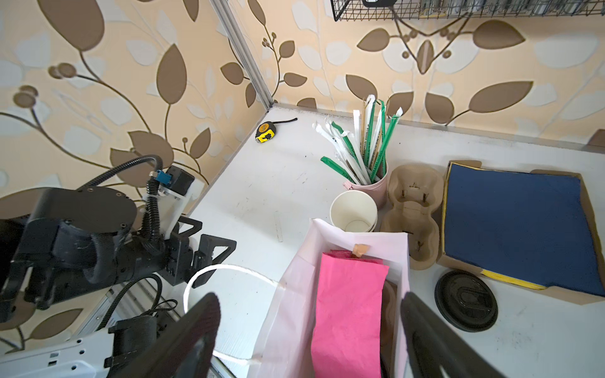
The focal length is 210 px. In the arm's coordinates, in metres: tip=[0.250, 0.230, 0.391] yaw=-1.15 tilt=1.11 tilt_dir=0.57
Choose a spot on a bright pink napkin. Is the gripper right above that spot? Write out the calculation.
Bright pink napkin: at (345, 343)
Going straight down, the gripper lands at: (358, 335)
Error right in the picture: about -0.018 m
Error up in the picture: about -0.007 m
Picture right, in the arm's axes = (cos(yaw), sin(yaw)) = (cos(-1.15), sin(-1.15)) = (0.408, -0.913)
Picture up, in the arm's axes = (-sin(yaw), cos(yaw)) = (0.913, 0.408)
Move = error right * picture right + error up * picture up = -0.018 * (0.408, -0.913) + (-0.007) * (0.913, 0.408) = (-0.014, 0.014) m
Goal = tip + move = (0.250, 0.230) + (-0.014, 0.014) = (0.236, 0.244) m
Distance to move = sqrt((-0.014)^2 + 0.014^2) = 0.01980 m
Lined up (within 0.02 m)? 0.01980 < 0.02, so yes
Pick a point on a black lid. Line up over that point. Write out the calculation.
Black lid: at (465, 298)
Going straight down, the gripper lands at: (358, 335)
Error right in the picture: about 0.170 m
Error up in the picture: about 0.054 m
Picture right, in the arm's axes = (cos(yaw), sin(yaw)) = (cos(-1.15), sin(-1.15)) = (0.408, -0.913)
Picture up, in the arm's axes = (-sin(yaw), cos(yaw)) = (0.913, 0.408)
Move = error right * picture right + error up * picture up = 0.170 * (0.408, -0.913) + 0.054 * (0.913, 0.408) = (0.119, -0.133) m
Goal = tip + move = (0.250, 0.230) + (0.119, -0.133) = (0.369, 0.097) m
Distance to move = sqrt(0.119^2 + (-0.133)^2) = 0.178 m
Lined up to begin with (within 0.02 m)? 0.178 >= 0.02, so no
